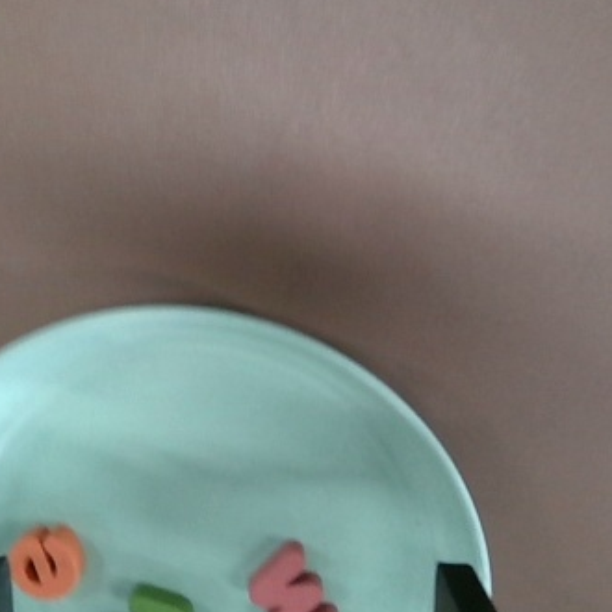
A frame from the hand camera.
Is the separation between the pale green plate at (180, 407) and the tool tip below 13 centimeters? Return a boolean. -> true
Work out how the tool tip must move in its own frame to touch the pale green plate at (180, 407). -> left: 2.1 centimeters, up: 2.1 centimeters and forward: 7.8 centimeters
